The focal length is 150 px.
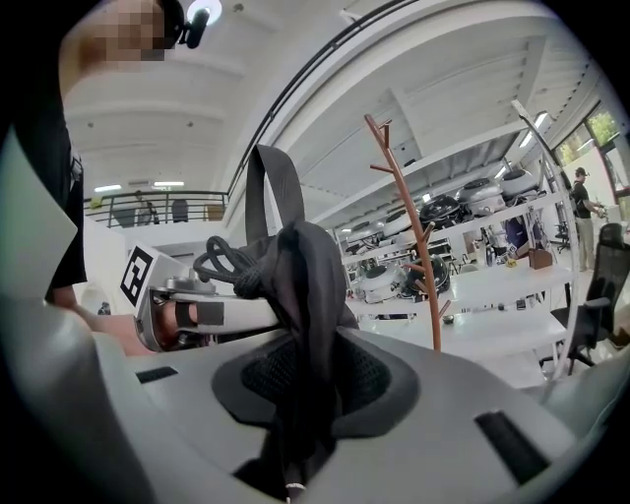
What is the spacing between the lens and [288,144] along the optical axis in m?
1.381

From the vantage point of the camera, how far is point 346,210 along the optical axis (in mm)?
1309

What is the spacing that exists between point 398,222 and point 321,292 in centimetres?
111.8

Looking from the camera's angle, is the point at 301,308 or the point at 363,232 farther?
the point at 363,232

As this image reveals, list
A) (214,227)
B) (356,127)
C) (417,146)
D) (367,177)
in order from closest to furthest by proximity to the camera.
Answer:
(356,127) < (417,146) < (367,177) < (214,227)

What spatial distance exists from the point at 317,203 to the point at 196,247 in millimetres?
3269

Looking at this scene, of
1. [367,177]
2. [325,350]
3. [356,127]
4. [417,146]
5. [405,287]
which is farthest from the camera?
[367,177]

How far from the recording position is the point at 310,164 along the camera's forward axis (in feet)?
6.941

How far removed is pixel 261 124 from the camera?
2074 millimetres

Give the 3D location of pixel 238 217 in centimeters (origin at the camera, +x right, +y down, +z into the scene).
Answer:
(-154.8, -74.7, 273.8)

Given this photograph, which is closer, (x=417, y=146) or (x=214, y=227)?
(x=417, y=146)

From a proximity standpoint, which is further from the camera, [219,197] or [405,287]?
[219,197]

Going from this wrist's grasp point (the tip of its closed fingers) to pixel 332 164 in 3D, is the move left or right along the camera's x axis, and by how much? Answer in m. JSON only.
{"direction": "right", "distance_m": 0.262}

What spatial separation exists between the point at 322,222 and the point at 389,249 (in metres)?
0.762

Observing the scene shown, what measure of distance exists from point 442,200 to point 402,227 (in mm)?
339

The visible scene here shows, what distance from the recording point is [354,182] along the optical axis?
2978 mm

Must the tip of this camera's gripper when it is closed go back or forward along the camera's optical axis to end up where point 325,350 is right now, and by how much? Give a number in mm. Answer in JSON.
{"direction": "back", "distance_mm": 20}

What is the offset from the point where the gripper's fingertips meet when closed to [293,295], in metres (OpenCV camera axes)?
(-0.008, -0.026, -0.012)

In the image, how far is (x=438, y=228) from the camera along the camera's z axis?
31.05 inches

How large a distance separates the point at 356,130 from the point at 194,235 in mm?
3878

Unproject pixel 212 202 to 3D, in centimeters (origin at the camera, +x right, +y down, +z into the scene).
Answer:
(-288.1, -144.5, 352.4)

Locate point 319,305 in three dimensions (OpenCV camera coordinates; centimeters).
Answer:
(0.2, 3.1, 8.7)

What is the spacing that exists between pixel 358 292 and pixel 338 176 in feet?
7.216

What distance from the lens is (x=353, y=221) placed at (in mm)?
1835

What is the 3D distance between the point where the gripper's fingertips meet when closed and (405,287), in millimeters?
1305

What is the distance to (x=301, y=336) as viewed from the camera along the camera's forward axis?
8.9 cm

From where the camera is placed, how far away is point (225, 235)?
11.424 feet
